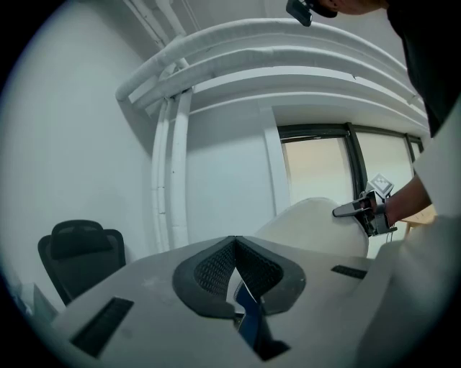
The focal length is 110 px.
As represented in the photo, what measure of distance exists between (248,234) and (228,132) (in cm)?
72.6

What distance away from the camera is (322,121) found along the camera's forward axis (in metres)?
0.811

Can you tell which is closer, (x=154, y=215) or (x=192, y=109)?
(x=154, y=215)

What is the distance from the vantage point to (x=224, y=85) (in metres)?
0.695

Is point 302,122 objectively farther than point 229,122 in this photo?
Yes

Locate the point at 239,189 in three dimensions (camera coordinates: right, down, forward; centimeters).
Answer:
(4.2, 4.1, 70.3)

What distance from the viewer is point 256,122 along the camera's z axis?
2.363 ft

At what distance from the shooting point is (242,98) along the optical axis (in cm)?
76.7

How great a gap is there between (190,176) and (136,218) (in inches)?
21.57

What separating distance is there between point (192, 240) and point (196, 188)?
39.4 centimetres

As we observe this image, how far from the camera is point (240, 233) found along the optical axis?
2.195 feet

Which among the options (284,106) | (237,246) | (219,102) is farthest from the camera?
(219,102)

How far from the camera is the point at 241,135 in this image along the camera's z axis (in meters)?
0.736

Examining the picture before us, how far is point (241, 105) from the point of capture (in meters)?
0.761

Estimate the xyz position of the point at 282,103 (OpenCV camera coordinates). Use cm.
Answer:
(37.4, -61.1, 67.0)

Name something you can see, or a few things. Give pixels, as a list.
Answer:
- cushion [317,226]

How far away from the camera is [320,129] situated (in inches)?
32.77

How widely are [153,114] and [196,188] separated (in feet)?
2.952
